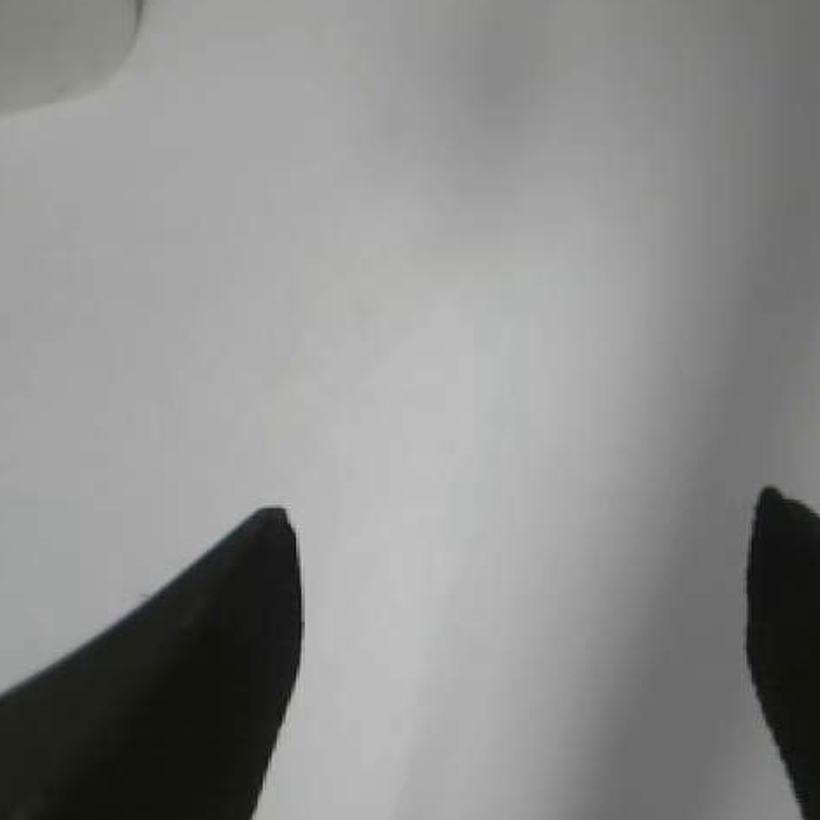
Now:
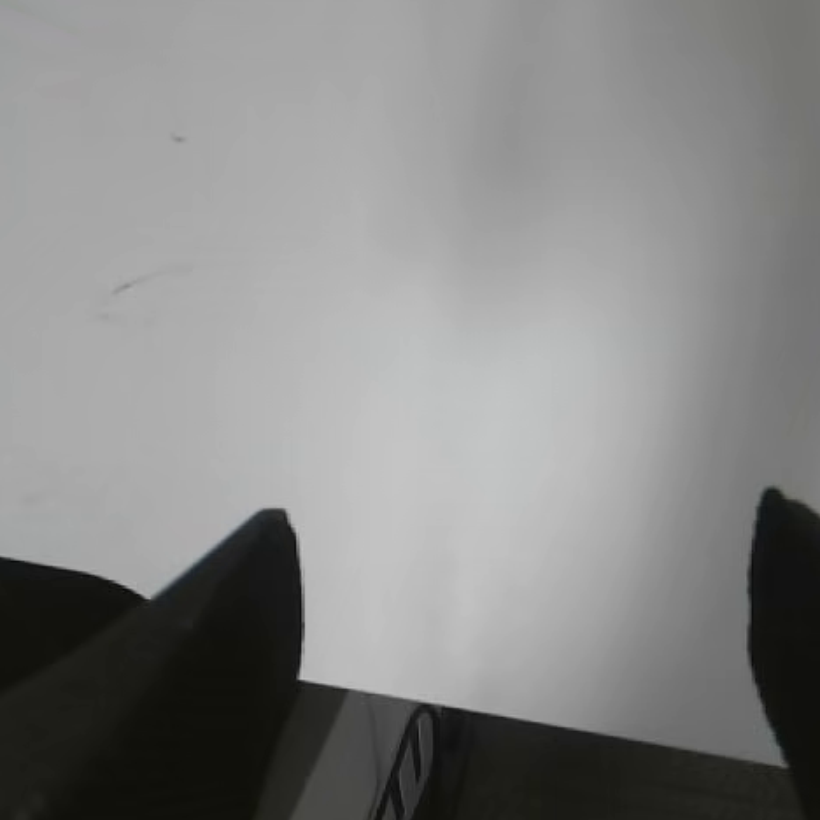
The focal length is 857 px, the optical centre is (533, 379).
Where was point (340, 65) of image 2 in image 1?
hidden
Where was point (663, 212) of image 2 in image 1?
[565, 648]
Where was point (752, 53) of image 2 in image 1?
[639, 535]
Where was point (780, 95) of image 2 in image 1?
[663, 566]
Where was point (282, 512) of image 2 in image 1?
on the gripper
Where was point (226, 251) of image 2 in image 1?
hidden
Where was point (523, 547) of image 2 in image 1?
out of view
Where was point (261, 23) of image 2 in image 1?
[210, 502]
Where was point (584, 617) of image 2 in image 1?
out of view
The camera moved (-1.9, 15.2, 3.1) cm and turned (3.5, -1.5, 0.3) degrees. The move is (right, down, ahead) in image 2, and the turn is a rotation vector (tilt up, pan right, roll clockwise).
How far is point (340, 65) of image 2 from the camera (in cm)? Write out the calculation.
Same point in image 1: hidden, so can't triangulate
Depth by eye ≈ 23.9 cm
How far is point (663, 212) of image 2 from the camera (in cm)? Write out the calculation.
Same point in image 1: (565, 648)
Lens distortion: small
With the camera's turn undone = (565, 648) rotated by (-3.5, 1.5, -0.3) degrees = (590, 707)
Parallax in y = 707 - 212 = 495 px
Pixels from centre = 707 - 379 = 328 px
Depth = (focal length × move down - pixels from centre × move ahead) / parallax = (857 × 15.2 - 328 × 3.1) / 495 = (13026.4 - 1016.8) / 495 = 12009.6 / 495 = 24.3 cm
